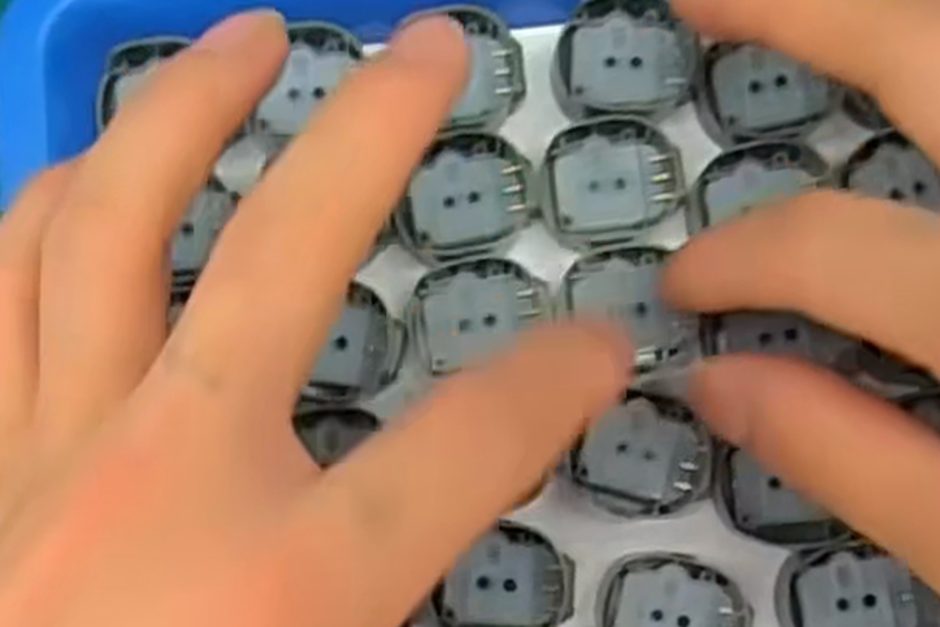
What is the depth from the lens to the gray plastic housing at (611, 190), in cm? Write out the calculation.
Edge pixels: (543, 182), (683, 182)
True span across the line of sight ≈ 2.8 cm
Apparent span = 683 - 543 = 140 px
Focal length ≈ 1170 px
Distance from the camera = focal length * true span / apparent span = 1170 * 2.8 / 140 = 23.4 cm
